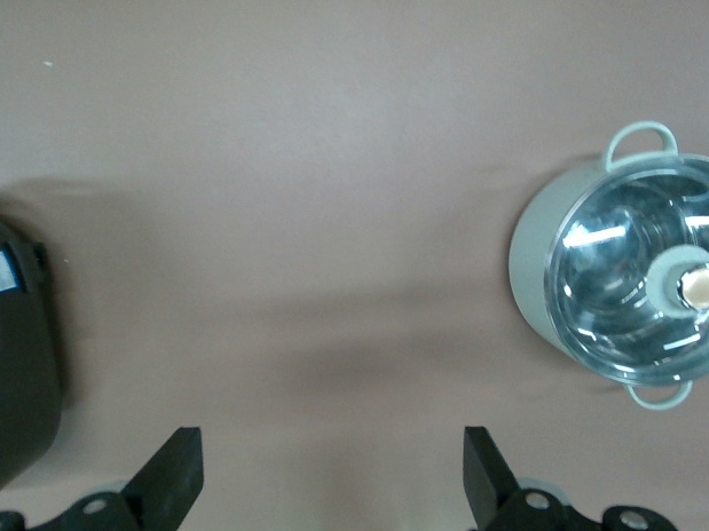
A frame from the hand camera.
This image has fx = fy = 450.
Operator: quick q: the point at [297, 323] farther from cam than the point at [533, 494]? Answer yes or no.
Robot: yes
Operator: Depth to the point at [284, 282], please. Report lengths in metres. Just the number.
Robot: 0.58
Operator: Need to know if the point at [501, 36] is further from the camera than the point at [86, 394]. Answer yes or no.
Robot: no
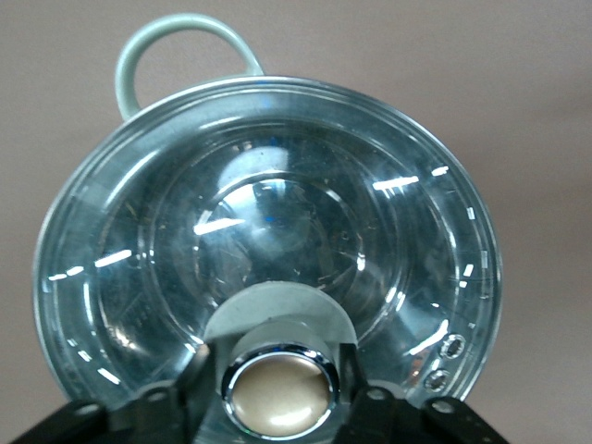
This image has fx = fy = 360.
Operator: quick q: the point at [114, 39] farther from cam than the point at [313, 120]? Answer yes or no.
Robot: yes
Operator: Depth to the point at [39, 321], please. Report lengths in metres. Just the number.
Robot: 0.18
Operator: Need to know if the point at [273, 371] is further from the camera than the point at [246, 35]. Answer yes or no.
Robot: no
